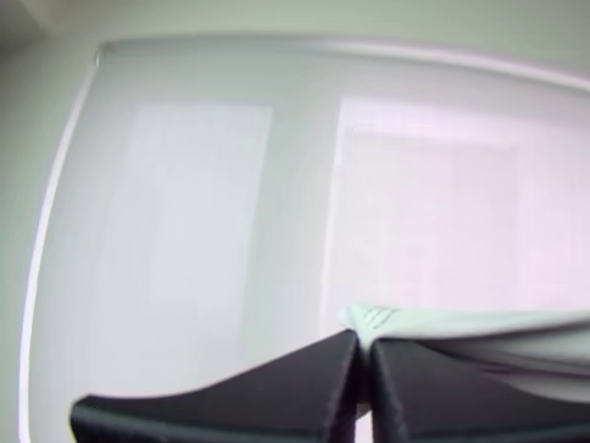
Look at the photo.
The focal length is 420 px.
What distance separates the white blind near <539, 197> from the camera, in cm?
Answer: 67.0
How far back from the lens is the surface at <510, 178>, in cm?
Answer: 68.8
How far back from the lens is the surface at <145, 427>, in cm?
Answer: 4.1
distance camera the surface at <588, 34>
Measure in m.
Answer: 0.746
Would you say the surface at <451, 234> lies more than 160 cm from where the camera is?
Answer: nope
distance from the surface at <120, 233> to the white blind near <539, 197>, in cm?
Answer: 78.9
